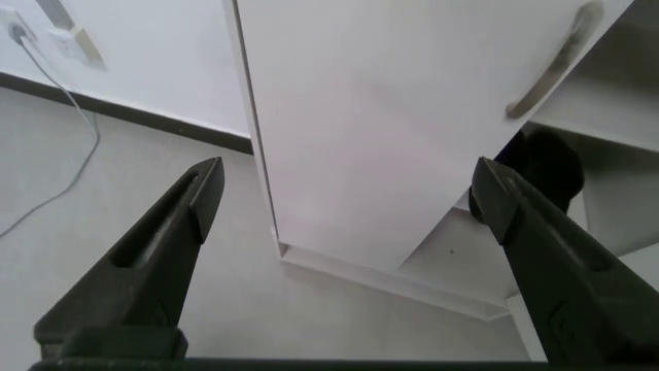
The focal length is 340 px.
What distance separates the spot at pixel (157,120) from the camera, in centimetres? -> 104
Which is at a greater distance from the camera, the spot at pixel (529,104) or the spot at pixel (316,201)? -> spot at pixel (316,201)
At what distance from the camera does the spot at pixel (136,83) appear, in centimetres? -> 94
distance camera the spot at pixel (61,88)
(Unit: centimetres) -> 103
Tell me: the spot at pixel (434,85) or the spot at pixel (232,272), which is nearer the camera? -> spot at pixel (434,85)
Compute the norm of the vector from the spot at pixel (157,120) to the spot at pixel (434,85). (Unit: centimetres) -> 97
